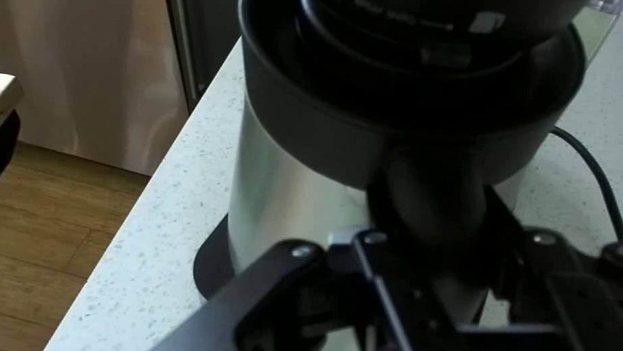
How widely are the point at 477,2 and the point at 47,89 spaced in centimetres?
131.3

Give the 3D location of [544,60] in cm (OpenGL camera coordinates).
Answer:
(8.4, 4.1, -17.2)

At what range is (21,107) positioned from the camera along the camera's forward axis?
4.399ft

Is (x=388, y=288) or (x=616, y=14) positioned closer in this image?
(x=388, y=288)

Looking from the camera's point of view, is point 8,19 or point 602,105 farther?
point 8,19

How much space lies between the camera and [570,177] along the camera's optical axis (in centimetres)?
41.7

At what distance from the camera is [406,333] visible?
8.4 cm

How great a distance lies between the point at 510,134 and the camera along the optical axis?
15.0cm

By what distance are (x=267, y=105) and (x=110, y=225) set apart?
53.72 inches

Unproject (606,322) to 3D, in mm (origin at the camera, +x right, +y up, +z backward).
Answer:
(53, -26, -86)

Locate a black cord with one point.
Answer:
(601,181)

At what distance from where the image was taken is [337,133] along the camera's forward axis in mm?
153

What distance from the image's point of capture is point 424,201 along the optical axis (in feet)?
0.443

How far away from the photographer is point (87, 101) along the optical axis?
4.027 feet

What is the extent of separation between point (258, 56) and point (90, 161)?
1.532 metres

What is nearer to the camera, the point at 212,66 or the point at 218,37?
the point at 218,37

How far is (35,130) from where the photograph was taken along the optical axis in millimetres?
1413

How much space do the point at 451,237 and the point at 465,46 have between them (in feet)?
0.183
